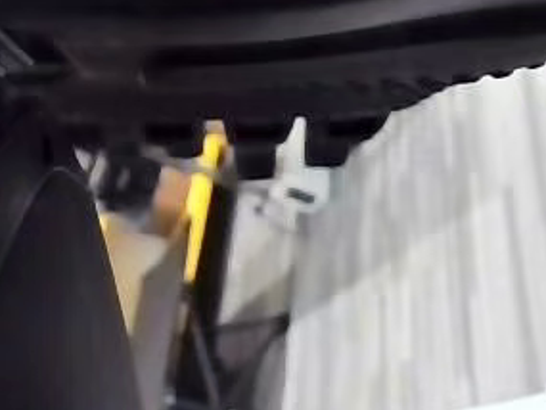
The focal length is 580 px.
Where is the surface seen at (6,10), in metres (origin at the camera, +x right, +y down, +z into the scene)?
(-0.027, -0.020, 0.055)

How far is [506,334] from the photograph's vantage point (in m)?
1.004

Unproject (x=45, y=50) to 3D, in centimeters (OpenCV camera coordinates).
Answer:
(-2.5, -1.7, 6.1)

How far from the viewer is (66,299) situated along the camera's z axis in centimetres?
6.0

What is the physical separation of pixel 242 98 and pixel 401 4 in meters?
0.021

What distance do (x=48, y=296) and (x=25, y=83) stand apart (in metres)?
0.025

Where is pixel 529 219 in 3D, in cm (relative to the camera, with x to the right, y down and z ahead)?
(39.9, 2.4, 102.9)

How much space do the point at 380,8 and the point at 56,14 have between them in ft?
0.110

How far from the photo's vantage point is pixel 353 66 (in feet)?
0.242

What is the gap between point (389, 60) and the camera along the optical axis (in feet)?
0.243

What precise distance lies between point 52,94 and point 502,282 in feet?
3.436

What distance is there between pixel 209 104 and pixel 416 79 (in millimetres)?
27

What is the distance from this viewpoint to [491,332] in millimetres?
1019

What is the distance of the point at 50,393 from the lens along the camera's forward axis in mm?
59

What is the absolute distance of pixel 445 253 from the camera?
1.122m

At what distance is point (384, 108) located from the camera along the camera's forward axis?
3.43 inches

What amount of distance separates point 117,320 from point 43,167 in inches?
0.88

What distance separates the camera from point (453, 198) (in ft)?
3.758
